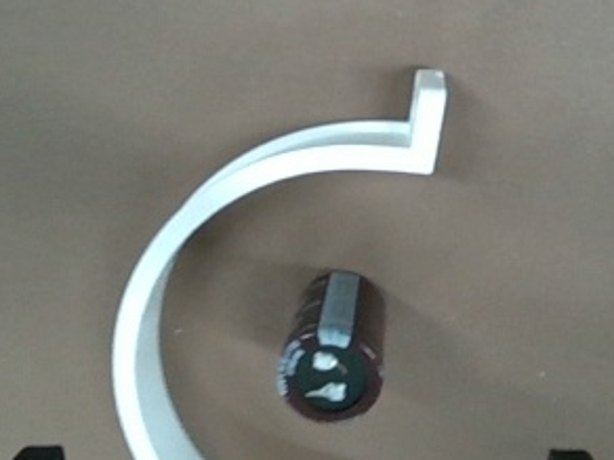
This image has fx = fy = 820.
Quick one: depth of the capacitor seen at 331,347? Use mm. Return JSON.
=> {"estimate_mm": 226}
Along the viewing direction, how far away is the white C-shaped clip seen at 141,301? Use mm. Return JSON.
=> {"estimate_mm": 254}
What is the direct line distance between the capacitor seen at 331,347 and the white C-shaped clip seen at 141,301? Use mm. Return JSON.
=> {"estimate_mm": 64}
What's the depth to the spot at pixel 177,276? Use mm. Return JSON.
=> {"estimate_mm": 277}
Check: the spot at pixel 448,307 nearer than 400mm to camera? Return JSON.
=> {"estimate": true}
